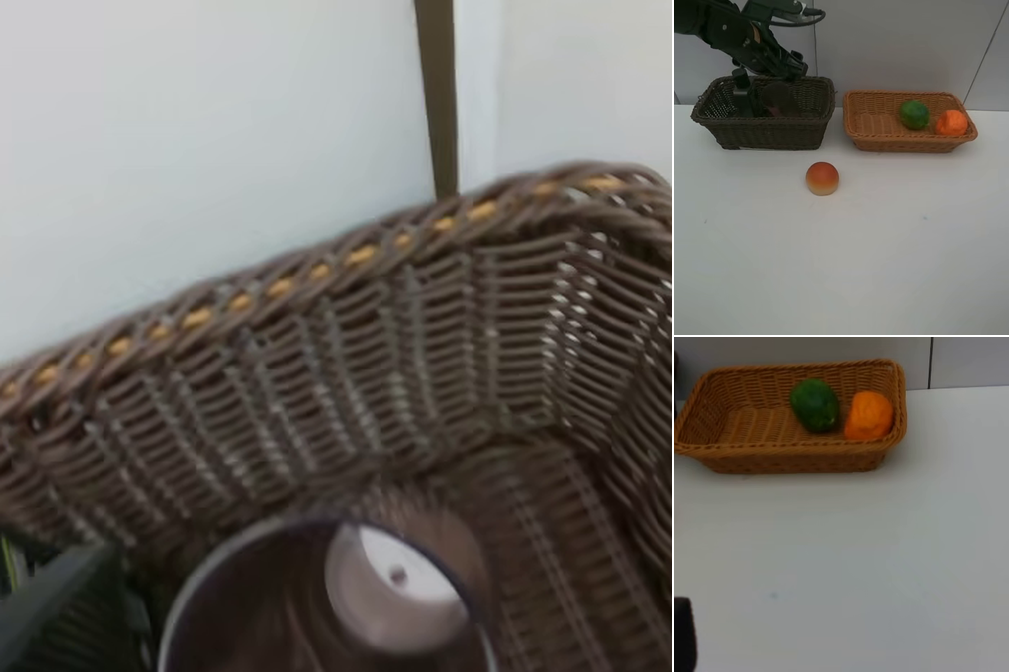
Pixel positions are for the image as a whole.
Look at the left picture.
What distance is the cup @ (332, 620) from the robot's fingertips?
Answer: 17.0 centimetres
